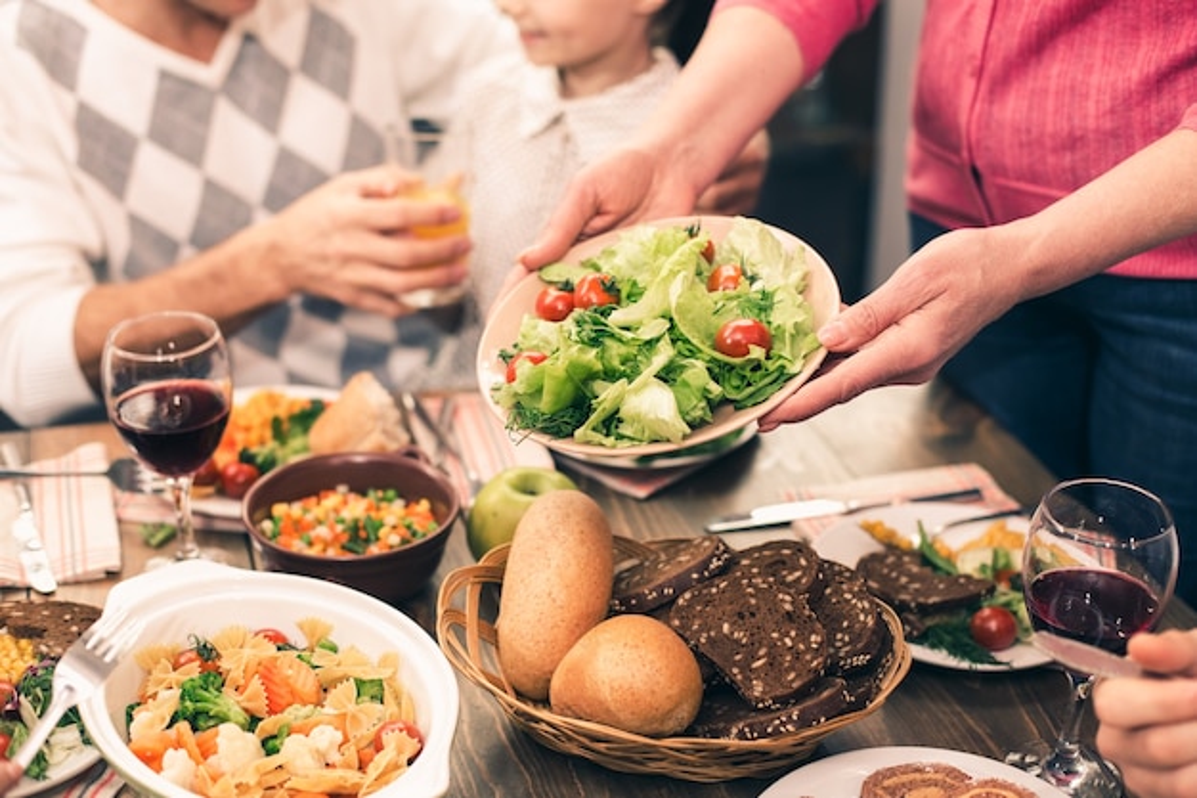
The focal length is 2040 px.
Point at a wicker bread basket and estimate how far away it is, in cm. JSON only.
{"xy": [609, 741], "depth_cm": 125.6}
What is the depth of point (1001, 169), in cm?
164.2
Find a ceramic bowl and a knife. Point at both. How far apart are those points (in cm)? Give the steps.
Ceramic bowl: at (360, 479), depth ≈ 152.6 cm
Knife: at (821, 509), depth ≈ 155.9 cm
Difference in the image plane ≈ 35.0 cm
Depth difference = 155.9 - 152.6 = 3.3 cm
Total distance = √(difference in the image plane² + depth difference²) = √(35.0² + 3.3²) = 35.2 cm
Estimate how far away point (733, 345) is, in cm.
139.2
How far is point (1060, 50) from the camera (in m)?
1.57
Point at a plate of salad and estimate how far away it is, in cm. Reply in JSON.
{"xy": [658, 335], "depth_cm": 141.0}
